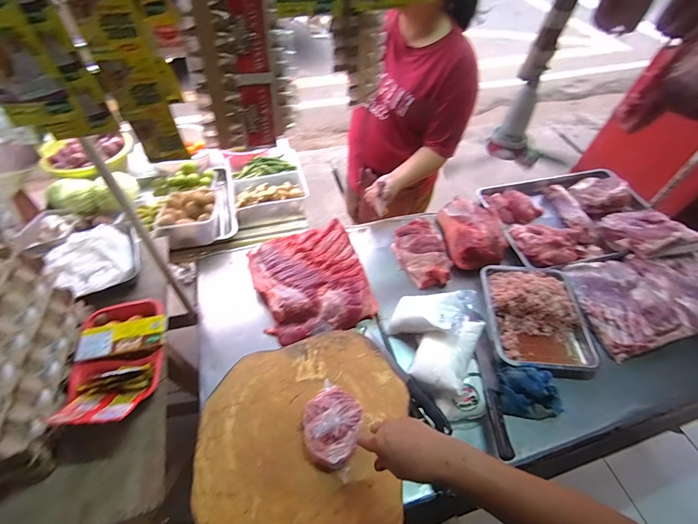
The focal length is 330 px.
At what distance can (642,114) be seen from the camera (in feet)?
2.718

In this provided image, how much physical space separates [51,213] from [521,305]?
140.2 cm

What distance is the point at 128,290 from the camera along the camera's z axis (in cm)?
74.7

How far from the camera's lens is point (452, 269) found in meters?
1.032

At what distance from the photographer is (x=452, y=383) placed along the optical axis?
711 millimetres

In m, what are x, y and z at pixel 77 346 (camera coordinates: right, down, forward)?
(-0.511, 0.160, 0.637)

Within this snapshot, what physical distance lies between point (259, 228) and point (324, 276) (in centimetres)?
32.5

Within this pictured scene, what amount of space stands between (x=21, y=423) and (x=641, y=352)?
1292 mm

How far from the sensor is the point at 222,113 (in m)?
0.505

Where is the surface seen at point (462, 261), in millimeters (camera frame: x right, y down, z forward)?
(344, -1, 1010)

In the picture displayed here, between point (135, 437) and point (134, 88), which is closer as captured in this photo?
point (134, 88)

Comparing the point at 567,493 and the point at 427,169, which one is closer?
the point at 567,493

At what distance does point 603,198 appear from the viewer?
1.188 m

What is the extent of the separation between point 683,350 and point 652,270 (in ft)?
0.774

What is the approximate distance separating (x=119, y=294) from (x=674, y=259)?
149.7 cm

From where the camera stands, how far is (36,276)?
22.67 inches

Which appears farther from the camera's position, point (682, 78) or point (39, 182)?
point (39, 182)

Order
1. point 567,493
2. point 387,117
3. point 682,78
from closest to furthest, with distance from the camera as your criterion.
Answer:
point 567,493 < point 682,78 < point 387,117

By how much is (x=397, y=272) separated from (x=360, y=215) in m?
0.385

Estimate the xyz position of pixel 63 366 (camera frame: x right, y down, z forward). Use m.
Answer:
(-0.508, 0.186, 0.602)

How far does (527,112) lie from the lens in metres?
0.676

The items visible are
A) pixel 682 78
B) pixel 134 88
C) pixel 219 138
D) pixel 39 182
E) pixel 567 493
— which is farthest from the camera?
pixel 39 182

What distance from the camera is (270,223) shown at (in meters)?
1.122
